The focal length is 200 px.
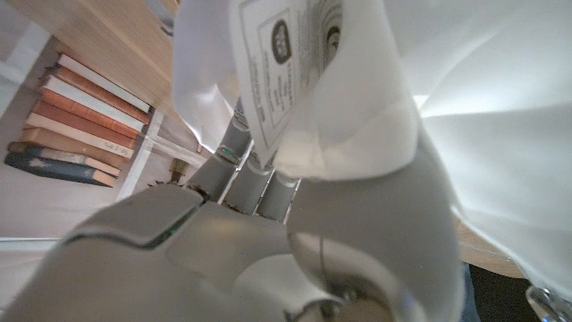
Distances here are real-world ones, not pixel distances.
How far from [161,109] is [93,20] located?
0.558 ft

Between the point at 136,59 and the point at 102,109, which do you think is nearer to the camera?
the point at 136,59

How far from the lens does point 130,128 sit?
0.36m

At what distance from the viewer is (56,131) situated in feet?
0.95

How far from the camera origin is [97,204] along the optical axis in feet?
1.13

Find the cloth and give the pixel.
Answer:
(357, 89)

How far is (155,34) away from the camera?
0.553ft

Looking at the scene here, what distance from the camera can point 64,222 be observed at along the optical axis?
31.5 cm

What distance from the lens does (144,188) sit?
0.40m

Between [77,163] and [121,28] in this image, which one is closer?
[121,28]

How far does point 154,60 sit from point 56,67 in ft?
0.66

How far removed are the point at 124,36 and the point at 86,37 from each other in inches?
3.29

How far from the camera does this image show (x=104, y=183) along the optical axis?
13.67 inches

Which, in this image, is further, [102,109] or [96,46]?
[102,109]

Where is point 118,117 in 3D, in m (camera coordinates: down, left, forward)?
(-0.082, 0.299, 0.346)

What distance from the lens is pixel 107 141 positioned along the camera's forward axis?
1.118ft

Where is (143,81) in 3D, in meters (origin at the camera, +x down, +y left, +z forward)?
(-0.110, 0.202, 0.273)

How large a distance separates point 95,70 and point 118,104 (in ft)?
0.17
